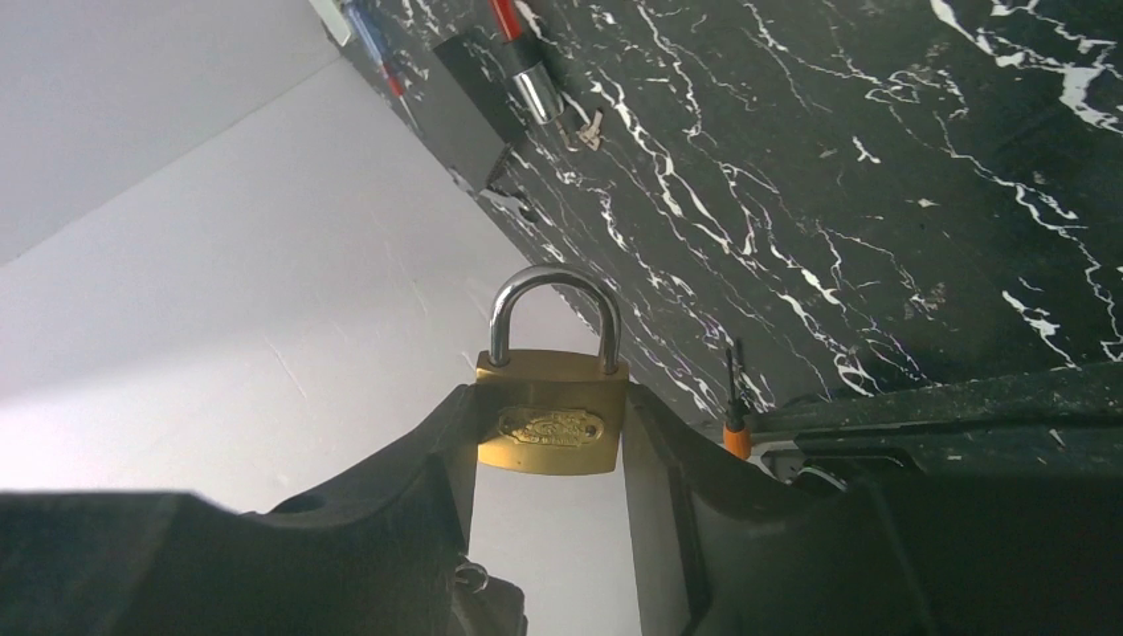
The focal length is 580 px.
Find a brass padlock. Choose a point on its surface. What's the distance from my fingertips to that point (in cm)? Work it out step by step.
Where the fingertips would meet: pixel (532, 392), depth ≈ 14.9 cm
Brass padlock: pixel (551, 391), depth ≈ 13.7 cm
Forward = object depth - fingertip depth = 13.7 - 14.9 = -1.2 cm
Right of the fingertips ≈ 0.5 cm
Down from the fingertips ≈ -0.1 cm
Total distance = √(forward² + right² + down²) = √((-1.2)² + 0.5² + (-0.1)²) = 1.3 cm
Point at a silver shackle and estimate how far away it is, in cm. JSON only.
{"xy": [539, 274], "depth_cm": 12.9}
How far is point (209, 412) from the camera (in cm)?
70.6
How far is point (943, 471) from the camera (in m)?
0.38
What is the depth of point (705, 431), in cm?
67.3
